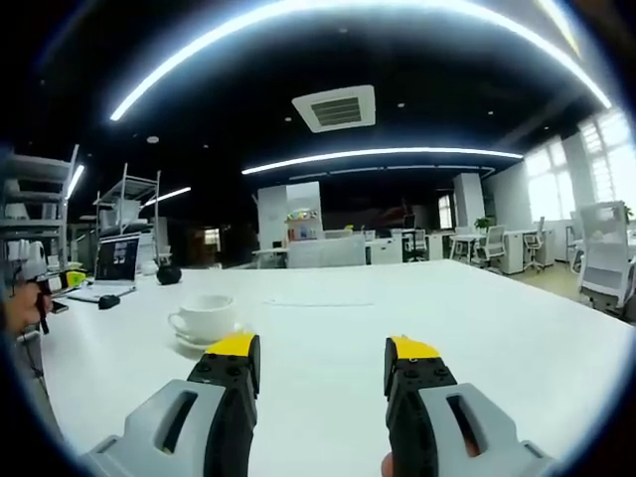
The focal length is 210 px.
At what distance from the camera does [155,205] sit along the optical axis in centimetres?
211.6

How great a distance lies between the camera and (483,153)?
3283 mm

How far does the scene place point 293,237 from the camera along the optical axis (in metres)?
4.256

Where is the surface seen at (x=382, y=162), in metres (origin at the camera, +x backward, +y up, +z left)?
(-4.568, 1.824, -1.419)

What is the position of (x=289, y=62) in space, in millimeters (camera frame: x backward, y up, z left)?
(-1502, 1759, 318)

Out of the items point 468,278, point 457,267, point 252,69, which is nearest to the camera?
point 468,278

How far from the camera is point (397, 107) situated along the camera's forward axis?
2.311 meters

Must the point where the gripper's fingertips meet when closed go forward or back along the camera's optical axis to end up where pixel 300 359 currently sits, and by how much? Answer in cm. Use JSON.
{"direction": "forward", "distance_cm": 13.3}

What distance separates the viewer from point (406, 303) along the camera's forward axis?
1.451 feet

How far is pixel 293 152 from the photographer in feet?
12.168

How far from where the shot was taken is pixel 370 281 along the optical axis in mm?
699

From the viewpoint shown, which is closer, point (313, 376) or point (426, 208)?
point (313, 376)

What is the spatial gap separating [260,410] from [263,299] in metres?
0.435

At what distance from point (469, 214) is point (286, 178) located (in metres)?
5.080

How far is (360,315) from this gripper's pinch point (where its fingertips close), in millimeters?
311

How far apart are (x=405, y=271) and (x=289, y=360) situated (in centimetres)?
65.6

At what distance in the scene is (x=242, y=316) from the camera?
438 mm

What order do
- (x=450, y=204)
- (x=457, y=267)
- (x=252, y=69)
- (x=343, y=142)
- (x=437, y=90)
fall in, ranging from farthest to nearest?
(x=450, y=204)
(x=343, y=142)
(x=437, y=90)
(x=252, y=69)
(x=457, y=267)

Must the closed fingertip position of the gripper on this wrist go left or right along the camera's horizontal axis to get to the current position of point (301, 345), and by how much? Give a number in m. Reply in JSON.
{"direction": "left", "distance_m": 0.043}

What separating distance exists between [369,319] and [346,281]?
0.353 meters

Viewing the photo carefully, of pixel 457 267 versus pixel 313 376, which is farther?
pixel 457 267

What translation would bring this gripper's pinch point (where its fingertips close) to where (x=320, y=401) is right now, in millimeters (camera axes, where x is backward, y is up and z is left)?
(-42, -112, 13)

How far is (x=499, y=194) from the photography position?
13.920 feet

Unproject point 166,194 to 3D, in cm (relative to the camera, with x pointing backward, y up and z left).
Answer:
(-432.9, 120.3, 409.3)

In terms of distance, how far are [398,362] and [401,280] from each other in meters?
0.640

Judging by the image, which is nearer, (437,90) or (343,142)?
(437,90)

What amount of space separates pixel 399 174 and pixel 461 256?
2.653m
